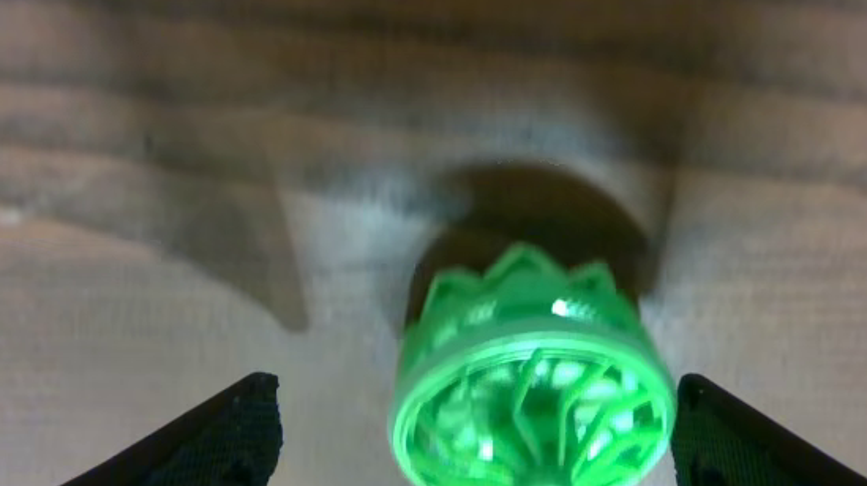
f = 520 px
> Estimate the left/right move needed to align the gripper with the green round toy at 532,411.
right by 1.1 centimetres
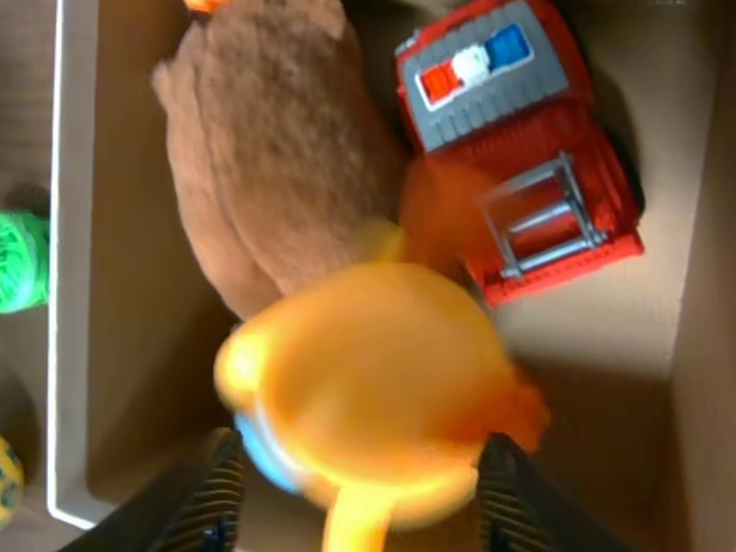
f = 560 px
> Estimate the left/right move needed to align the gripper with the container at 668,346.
right by 11.2 centimetres
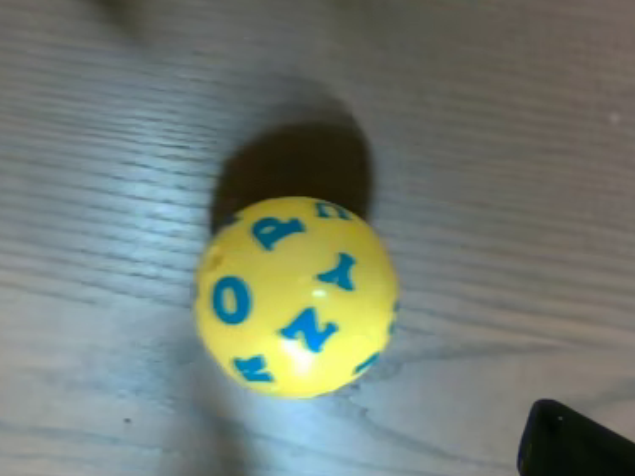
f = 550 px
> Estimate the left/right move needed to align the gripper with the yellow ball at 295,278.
right by 1.4 centimetres
